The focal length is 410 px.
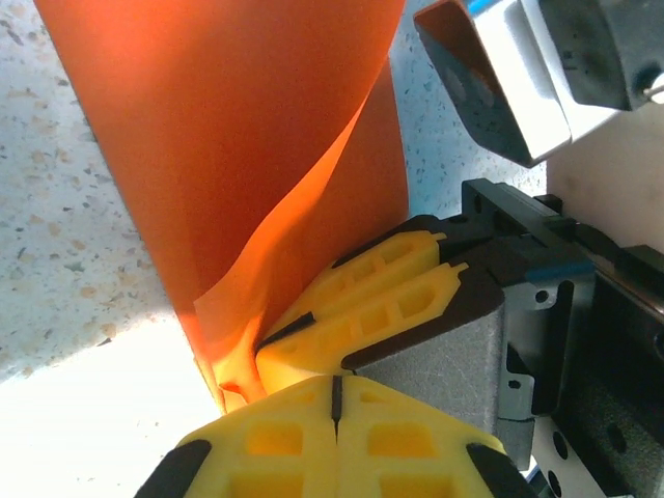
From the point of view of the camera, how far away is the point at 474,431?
0.212ft

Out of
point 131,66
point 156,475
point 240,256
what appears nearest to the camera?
point 156,475

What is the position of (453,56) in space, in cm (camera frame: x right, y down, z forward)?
(3.0, -4.6, 9.7)

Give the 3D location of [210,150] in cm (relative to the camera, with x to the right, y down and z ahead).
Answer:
(-3.2, -2.5, 10.5)

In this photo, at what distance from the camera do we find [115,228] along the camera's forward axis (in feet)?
0.313

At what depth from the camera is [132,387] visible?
0.107 meters

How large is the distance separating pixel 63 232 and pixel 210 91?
48 mm

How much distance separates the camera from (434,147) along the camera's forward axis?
162 mm

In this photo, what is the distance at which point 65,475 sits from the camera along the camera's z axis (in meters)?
0.101

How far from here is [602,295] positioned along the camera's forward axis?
92mm

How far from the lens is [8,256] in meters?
0.084

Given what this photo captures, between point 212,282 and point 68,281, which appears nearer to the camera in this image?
point 68,281

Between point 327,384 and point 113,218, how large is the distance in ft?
0.205

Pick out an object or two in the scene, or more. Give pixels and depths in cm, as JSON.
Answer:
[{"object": "paper plane", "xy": [240, 136], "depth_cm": 10.9}]

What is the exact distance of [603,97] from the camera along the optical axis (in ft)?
0.255

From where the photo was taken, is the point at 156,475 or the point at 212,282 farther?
the point at 212,282

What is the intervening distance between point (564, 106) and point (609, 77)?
0.034 feet

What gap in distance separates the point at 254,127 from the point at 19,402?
0.087 meters
